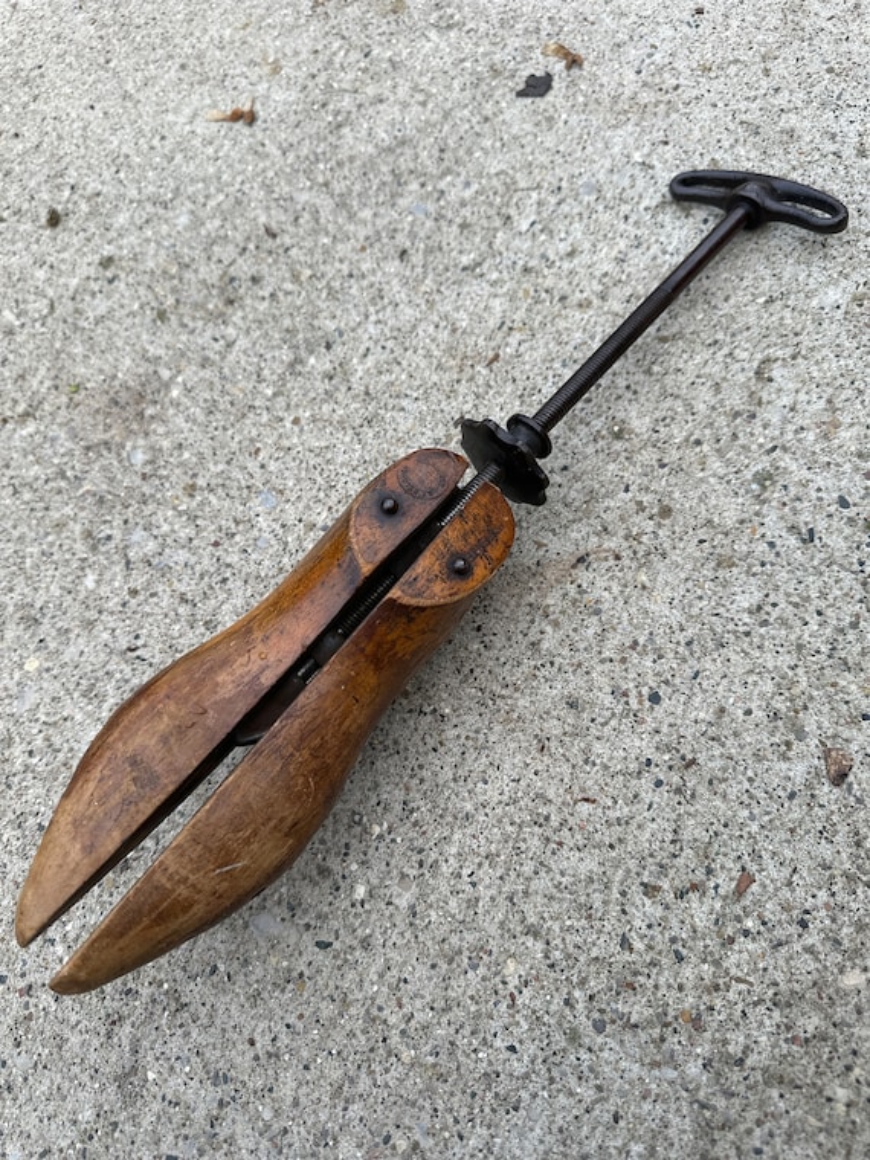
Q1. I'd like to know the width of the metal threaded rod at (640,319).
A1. about 0.9 centimetres

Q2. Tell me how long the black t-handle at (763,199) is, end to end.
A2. about 7.8 centimetres

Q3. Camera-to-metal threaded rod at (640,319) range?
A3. about 53.4 centimetres

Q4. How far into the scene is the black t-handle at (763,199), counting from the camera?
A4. about 55.6 centimetres

